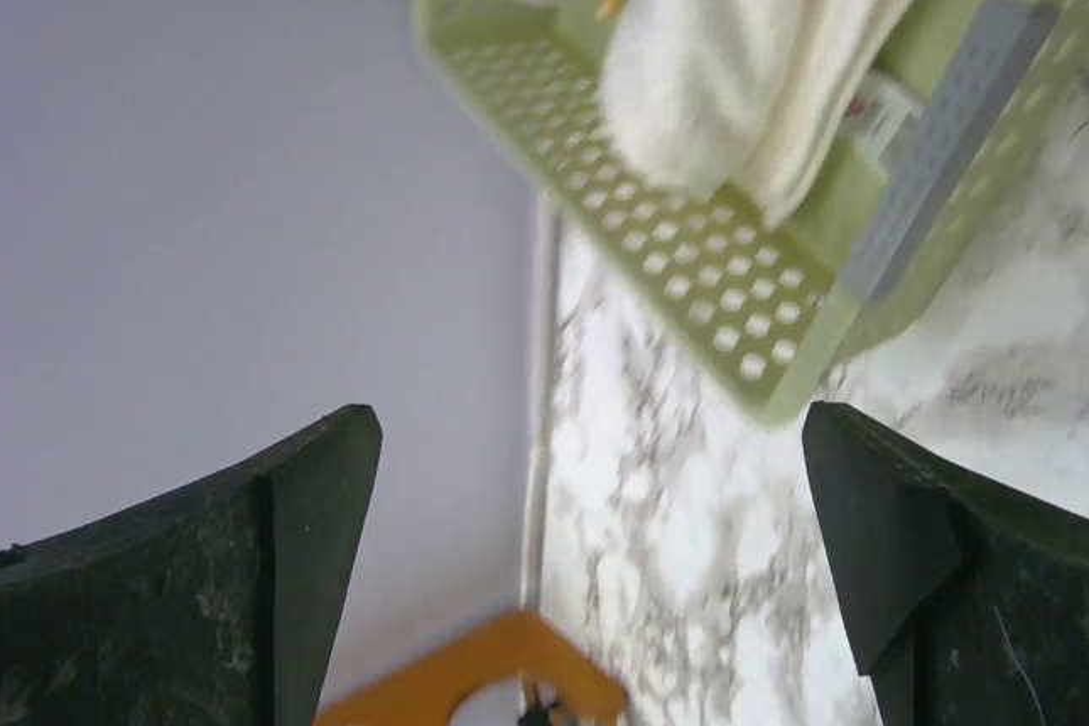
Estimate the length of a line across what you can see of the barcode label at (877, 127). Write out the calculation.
True size ≈ 2.9 cm
Edges: (861, 156), (902, 86)
Apparent size = √((902 − 861)² + (156 − 86)²) = 81 px
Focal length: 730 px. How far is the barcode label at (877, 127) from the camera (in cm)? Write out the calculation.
Distance from the camera = focal length × true size ÷ apparent size = 730 × 2.9 ÷ 81 = 26.1 cm
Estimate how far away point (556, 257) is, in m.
0.51
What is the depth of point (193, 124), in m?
0.36
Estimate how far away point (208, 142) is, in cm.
36.5
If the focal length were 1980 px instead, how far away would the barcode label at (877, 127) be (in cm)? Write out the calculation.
Distance from the camera = focal length × true size ÷ apparent size = 1980 × 2.9 ÷ 81 = 70.9 cm
